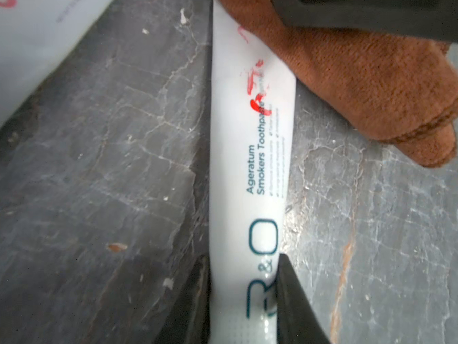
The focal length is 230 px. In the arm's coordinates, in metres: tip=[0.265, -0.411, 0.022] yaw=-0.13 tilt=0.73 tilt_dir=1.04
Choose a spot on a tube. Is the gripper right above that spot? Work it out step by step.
Tube: pixel (251, 158)
Going straight down, the gripper lands at: (241, 274)
Gap right in the picture: about 0.002 m
Gap up in the picture: about 0.045 m
Picture right, in the arm's axes = (cos(yaw), sin(yaw)) = (cos(-0.13), sin(-0.13)) = (0.992, -0.130)
Picture up, in the arm's axes = (-sin(yaw), cos(yaw)) = (0.130, 0.992)
Move = gap right * picture right + gap up * picture up = 0.002 * (0.992, -0.130) + 0.045 * (0.130, 0.992) = (0.008, 0.044) m
Target = tip + move = (0.265, -0.411) + (0.008, 0.044) = (0.273, -0.367) m
Distance to move = sqrt(0.008^2 + 0.044^2) = 0.045 m
Lined up (within 0.02 m)? 0.045 >= 0.02, so no
